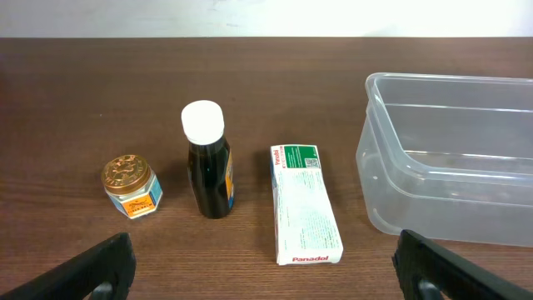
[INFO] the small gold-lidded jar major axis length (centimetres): 5.8
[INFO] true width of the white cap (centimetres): 2.9
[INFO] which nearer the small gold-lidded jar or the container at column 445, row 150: small gold-lidded jar
